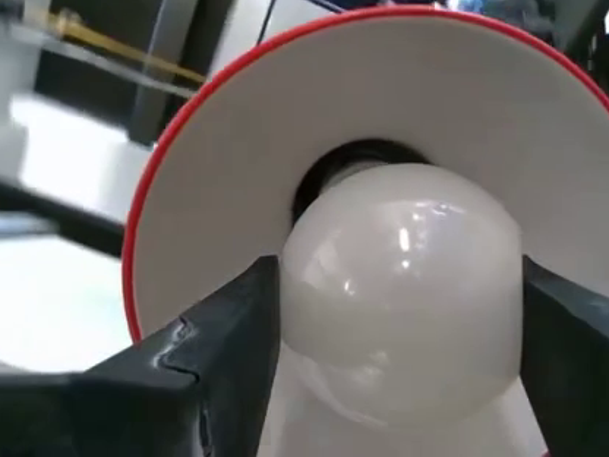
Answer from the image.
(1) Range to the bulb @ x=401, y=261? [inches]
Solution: roughly 3.7 inches
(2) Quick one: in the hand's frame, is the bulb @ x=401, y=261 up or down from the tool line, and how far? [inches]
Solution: up by 0.4 inches
